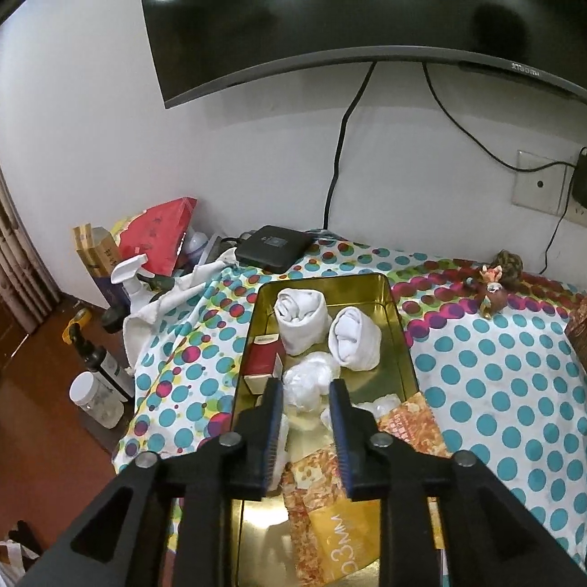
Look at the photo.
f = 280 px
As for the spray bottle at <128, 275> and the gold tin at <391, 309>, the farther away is the spray bottle.
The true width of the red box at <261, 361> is 1.5 inches.
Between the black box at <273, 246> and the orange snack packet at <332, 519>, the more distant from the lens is the black box.
